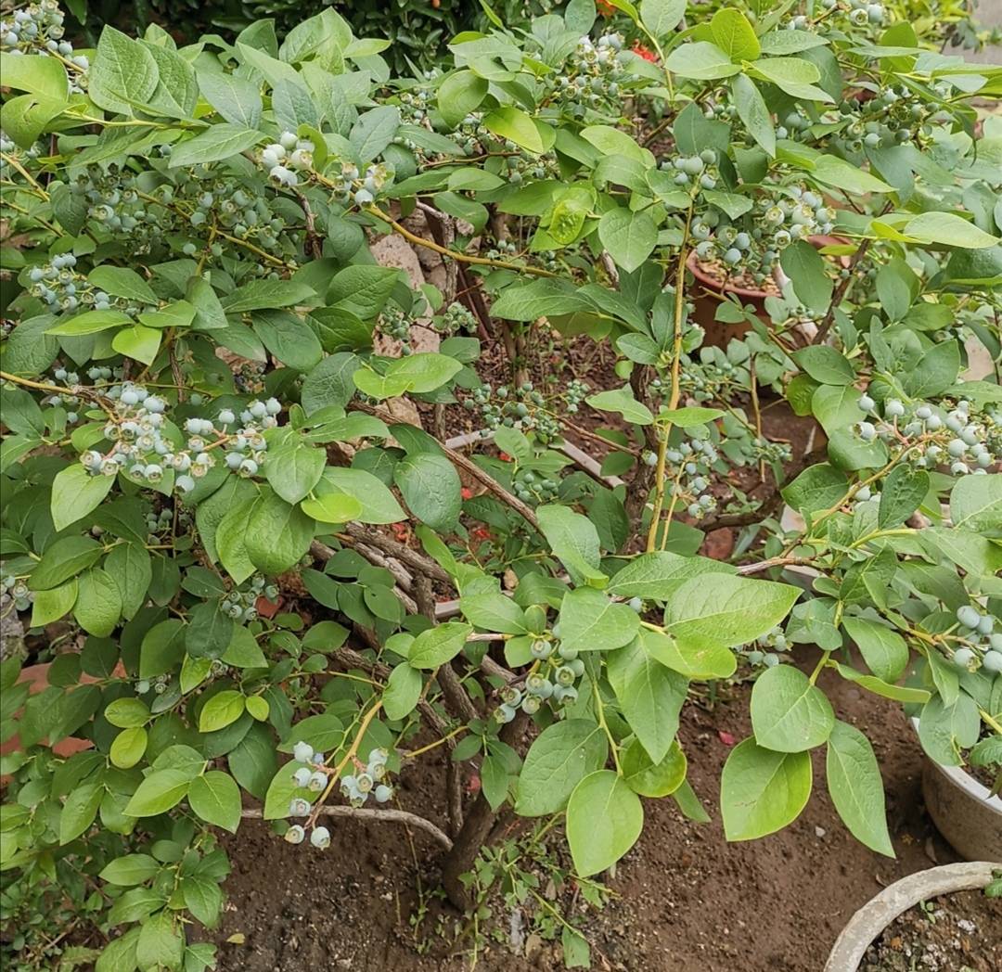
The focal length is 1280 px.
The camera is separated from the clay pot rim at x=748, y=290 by 1.628 meters.
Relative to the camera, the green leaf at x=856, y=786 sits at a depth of 0.685 meters.
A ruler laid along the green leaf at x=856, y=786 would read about 0.074 meters.
